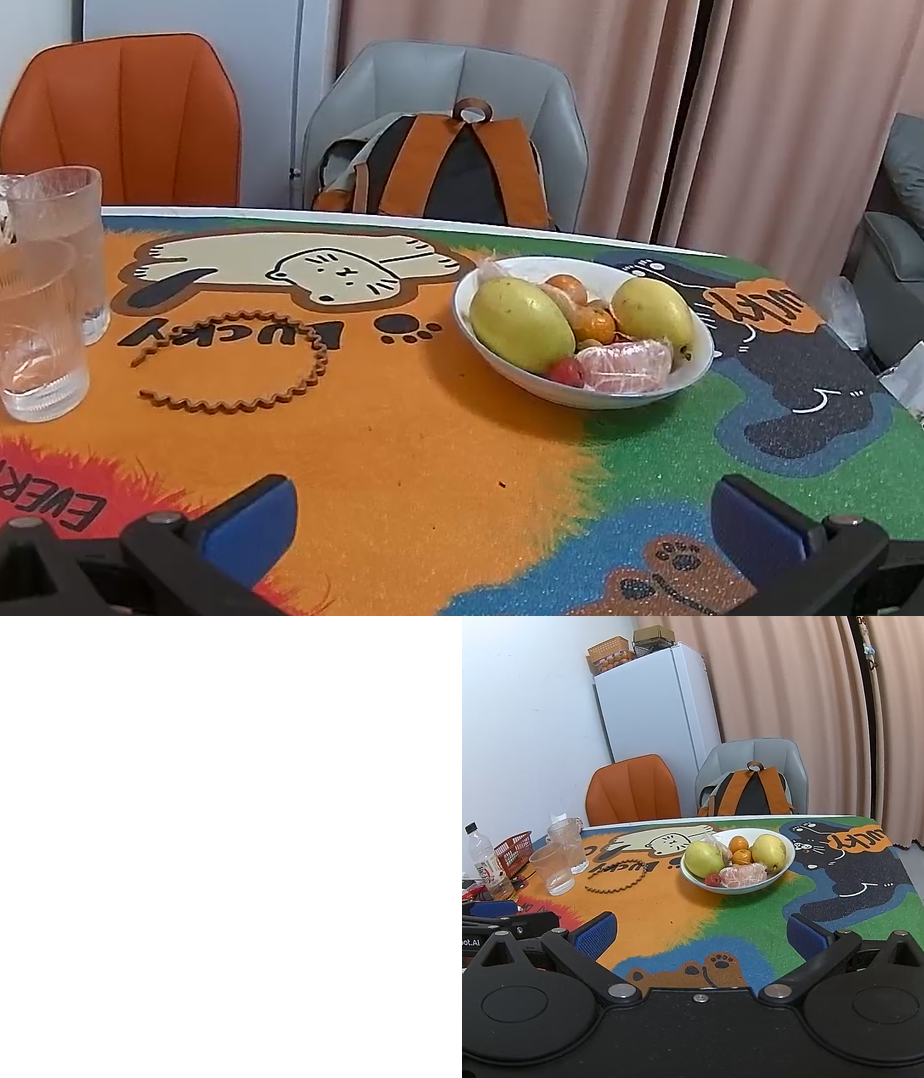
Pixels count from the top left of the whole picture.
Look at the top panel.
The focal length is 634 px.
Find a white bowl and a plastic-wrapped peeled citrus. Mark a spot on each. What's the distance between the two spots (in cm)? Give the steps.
White bowl: pixel (526, 379), depth ≈ 41.4 cm
Plastic-wrapped peeled citrus: pixel (625, 363), depth ≈ 45.0 cm
Offset across the image ≈ 7.3 cm
Depth offset = 45.0 - 41.4 = 3.6 cm
Distance = sqrt(offset across the image^2 + depth offset^2) = sqrt(7.3^2 + 3.6^2) = 8.1 cm
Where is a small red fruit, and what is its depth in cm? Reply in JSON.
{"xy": [567, 371], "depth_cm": 42.9}
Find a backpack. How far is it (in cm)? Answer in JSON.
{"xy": [454, 180], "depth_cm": 93.9}
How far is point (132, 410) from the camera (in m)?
0.37
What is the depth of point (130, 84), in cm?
97.8
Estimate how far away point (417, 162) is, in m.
0.94
